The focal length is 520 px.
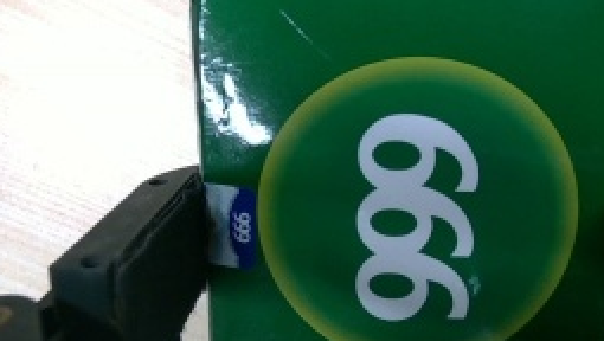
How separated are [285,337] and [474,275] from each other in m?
0.033

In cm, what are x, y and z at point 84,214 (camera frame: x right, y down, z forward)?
(-7.4, 1.5, 18.7)

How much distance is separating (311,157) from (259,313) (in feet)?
0.094

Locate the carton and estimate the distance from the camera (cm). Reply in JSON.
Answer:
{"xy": [427, 197], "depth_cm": 7.8}

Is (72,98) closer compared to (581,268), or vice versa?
(581,268)

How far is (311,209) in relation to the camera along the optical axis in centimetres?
8.2

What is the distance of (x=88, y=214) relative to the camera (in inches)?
7.33

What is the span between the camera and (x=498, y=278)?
0.079m

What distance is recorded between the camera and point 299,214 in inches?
3.23

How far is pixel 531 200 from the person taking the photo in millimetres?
75

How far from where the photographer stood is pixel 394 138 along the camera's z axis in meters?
0.076

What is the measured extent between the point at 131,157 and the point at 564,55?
0.471 ft

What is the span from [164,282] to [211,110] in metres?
0.026

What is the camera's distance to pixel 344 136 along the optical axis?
77mm

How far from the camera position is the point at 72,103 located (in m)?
0.176

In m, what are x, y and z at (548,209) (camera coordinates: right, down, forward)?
(0.037, 0.006, 0.075)

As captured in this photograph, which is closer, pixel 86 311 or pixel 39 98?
pixel 86 311
